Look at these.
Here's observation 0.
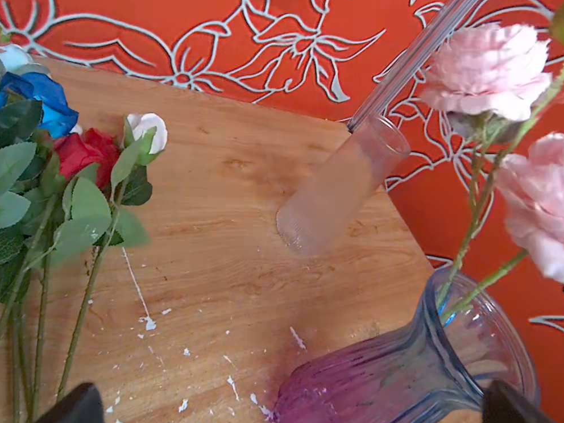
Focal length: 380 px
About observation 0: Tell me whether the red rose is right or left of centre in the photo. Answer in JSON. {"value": "left"}
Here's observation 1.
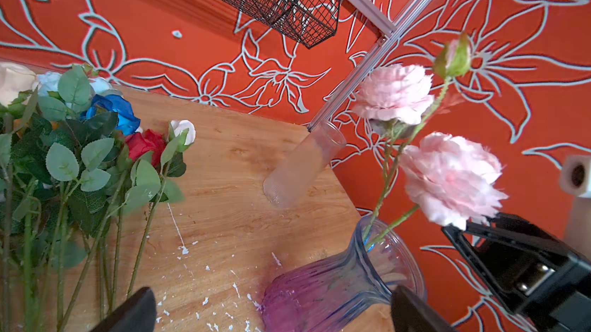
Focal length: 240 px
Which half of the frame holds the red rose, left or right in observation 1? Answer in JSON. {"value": "left"}
